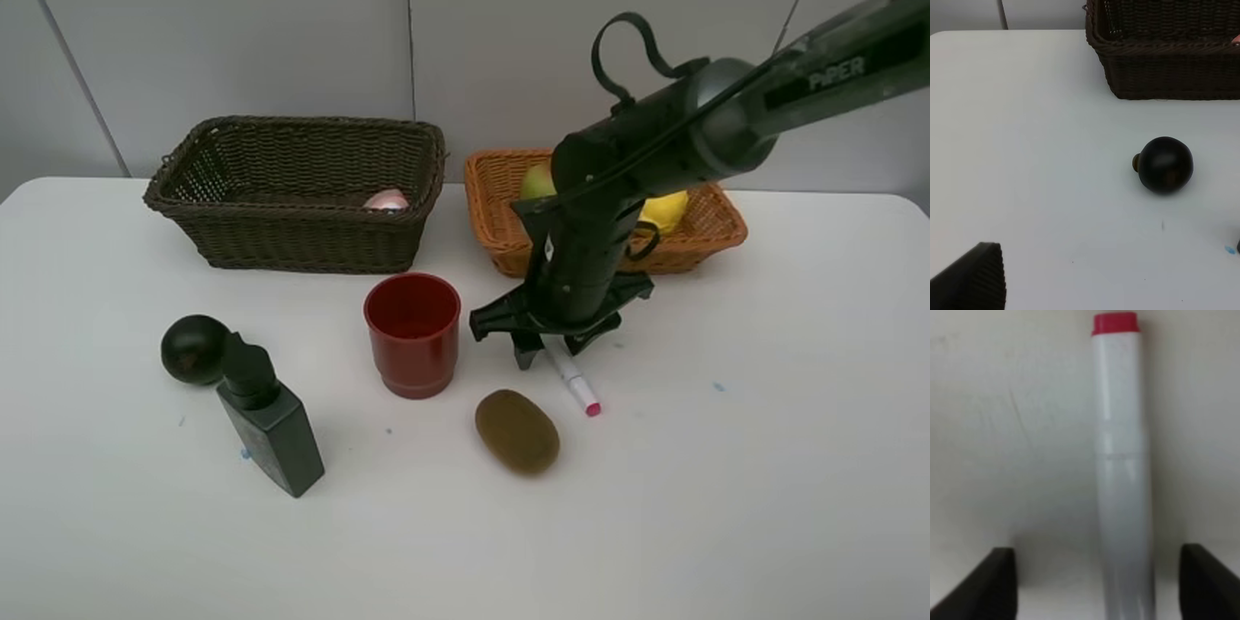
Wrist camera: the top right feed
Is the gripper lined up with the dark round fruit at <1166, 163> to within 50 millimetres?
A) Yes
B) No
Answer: B
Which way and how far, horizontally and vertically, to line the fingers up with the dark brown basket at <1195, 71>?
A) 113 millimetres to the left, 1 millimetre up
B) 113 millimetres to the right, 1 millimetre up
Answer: B
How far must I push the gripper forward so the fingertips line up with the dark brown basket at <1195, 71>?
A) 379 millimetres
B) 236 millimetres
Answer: A
